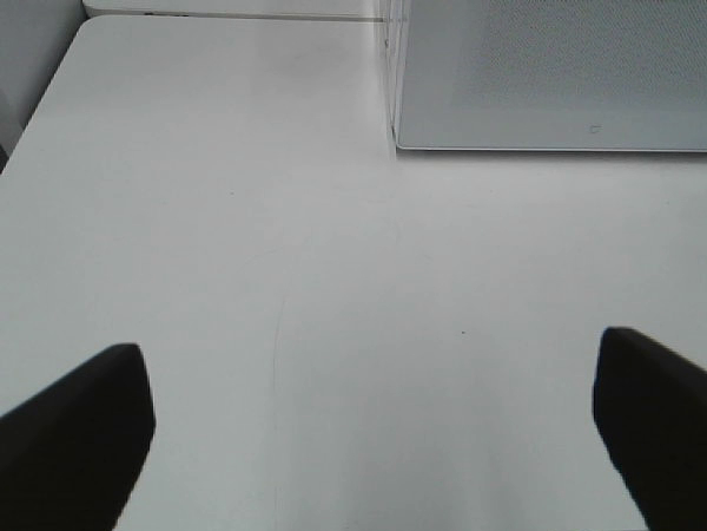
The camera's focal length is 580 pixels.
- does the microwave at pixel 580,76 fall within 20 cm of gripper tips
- Nope.
